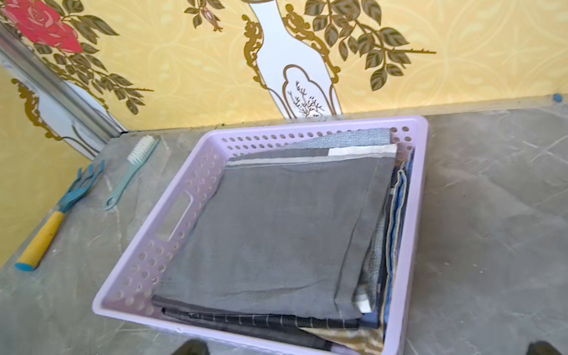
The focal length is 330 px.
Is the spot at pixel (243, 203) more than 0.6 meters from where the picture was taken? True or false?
False.
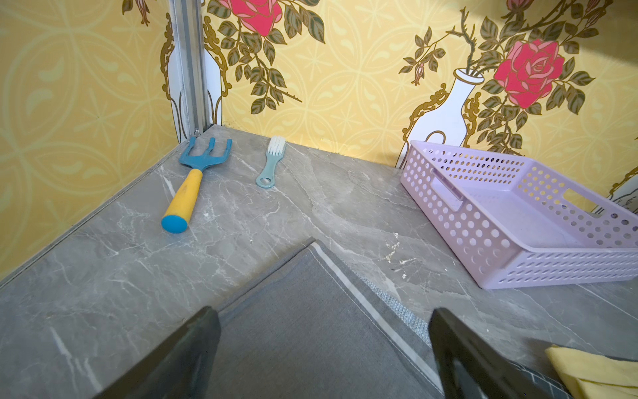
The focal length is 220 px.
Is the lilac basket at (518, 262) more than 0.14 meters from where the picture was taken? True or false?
True.
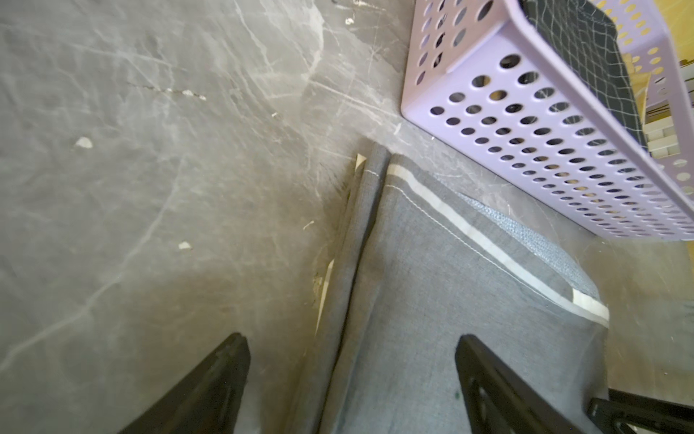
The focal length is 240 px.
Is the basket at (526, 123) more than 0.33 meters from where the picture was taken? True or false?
False.
